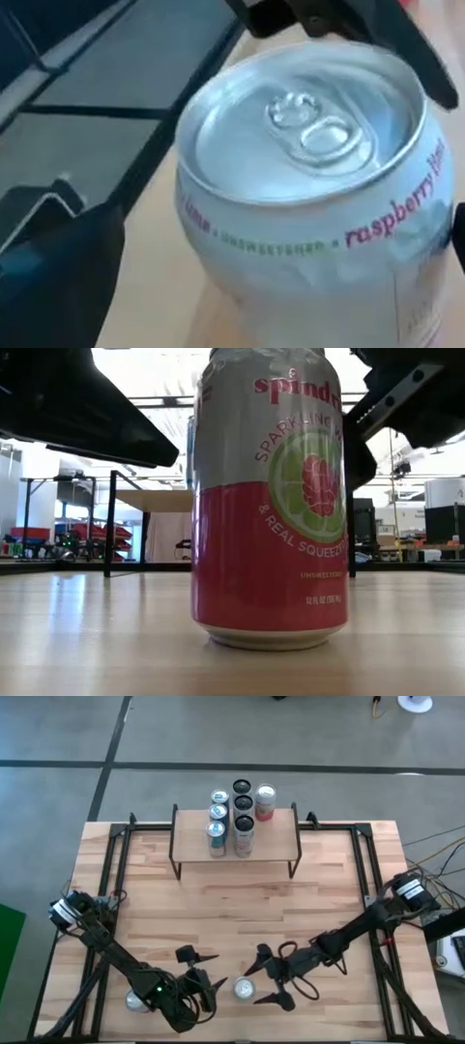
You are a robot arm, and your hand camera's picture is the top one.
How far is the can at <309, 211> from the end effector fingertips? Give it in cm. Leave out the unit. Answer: 2.1
